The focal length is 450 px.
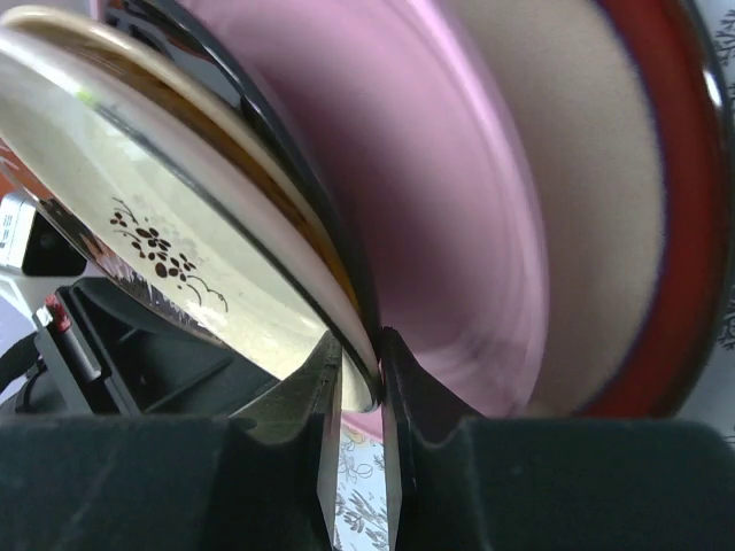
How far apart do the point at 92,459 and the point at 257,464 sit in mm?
16

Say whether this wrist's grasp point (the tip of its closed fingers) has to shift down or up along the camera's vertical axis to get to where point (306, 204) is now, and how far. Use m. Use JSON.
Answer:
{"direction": "up", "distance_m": 0.039}

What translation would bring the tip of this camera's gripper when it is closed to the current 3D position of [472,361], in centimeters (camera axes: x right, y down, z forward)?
(4.2, 1.2, 2.4)

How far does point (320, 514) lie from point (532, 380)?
0.11m

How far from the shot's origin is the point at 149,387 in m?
0.22

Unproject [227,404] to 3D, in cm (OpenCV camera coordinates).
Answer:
(-6.9, 6.1, 22.0)

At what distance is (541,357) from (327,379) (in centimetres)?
8.5

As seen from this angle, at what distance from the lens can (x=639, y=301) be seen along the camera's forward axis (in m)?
0.12

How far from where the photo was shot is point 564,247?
5.26 inches

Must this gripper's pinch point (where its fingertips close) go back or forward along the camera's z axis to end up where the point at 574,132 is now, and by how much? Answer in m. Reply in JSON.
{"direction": "back", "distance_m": 0.029}

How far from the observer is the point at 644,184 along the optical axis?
11.1cm

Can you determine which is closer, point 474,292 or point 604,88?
point 604,88

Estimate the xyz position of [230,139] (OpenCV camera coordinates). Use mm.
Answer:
(-33, -34, 108)

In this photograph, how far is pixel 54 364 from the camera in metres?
0.21

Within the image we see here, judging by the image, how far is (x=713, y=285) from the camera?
10.6 centimetres

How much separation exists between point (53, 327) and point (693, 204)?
26.2cm

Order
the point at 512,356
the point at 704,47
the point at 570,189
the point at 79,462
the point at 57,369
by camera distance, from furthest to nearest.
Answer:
the point at 57,369 > the point at 512,356 > the point at 570,189 > the point at 704,47 > the point at 79,462

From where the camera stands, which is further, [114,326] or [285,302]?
[114,326]

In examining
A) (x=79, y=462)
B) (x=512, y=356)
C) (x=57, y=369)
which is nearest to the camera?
(x=79, y=462)

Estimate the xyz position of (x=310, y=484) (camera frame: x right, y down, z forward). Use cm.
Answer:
(-0.8, 2.7, 6.0)

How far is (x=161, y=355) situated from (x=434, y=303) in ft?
0.47

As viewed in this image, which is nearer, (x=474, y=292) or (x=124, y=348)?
(x=474, y=292)

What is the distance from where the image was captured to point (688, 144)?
10.1 centimetres

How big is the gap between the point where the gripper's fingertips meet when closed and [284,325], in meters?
0.04

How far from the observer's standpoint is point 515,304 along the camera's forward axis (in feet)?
0.50

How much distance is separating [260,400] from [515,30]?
11.7 cm

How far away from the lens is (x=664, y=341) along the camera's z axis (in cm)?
12.0
